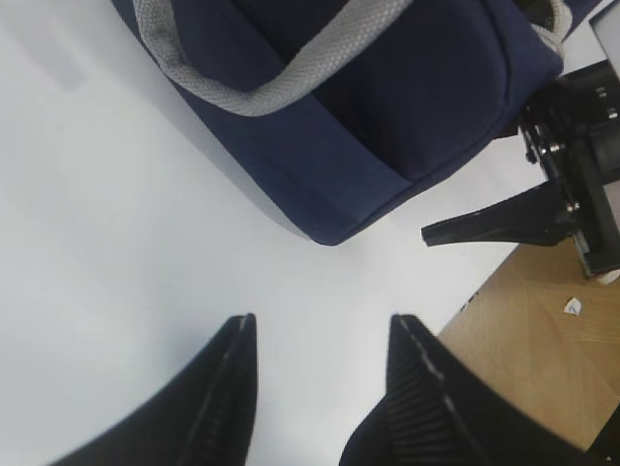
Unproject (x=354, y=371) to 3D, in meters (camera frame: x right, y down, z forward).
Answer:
(0.031, 0.095, 0.349)

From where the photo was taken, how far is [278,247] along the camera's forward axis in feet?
1.142

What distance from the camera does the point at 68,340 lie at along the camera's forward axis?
0.301m

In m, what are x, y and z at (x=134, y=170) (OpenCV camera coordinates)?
(-0.115, -0.041, 0.328)

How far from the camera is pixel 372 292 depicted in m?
0.363

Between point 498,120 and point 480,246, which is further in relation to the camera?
point 480,246

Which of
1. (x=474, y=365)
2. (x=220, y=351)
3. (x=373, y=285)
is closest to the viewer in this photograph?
(x=220, y=351)

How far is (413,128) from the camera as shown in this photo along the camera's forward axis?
0.219 metres

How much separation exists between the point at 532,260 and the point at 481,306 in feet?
0.804

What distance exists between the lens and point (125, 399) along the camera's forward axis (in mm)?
304

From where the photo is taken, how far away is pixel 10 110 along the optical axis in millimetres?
312

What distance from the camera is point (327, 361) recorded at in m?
0.344

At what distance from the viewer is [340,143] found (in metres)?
0.247

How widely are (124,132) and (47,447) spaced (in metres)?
0.193

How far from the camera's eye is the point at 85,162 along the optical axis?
320 mm

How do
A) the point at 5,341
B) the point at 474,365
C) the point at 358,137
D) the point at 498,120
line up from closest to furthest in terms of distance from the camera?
1. the point at 498,120
2. the point at 358,137
3. the point at 5,341
4. the point at 474,365

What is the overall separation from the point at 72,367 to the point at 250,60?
0.204 meters

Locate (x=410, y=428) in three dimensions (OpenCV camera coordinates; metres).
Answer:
(0.020, 0.038, 0.099)

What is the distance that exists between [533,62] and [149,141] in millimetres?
243

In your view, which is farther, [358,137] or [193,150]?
[193,150]

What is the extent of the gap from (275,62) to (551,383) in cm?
151.3

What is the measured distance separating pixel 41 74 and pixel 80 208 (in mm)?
91

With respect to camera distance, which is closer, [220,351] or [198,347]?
[220,351]
